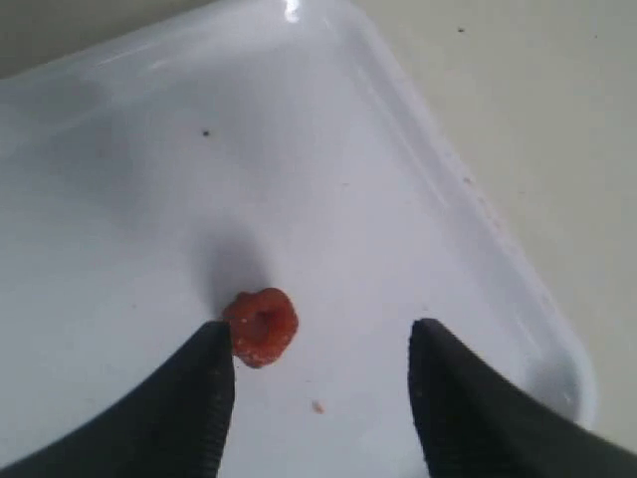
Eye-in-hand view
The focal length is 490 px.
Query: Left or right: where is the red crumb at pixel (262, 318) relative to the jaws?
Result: left
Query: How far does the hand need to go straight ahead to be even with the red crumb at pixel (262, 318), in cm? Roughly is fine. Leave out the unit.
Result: 3
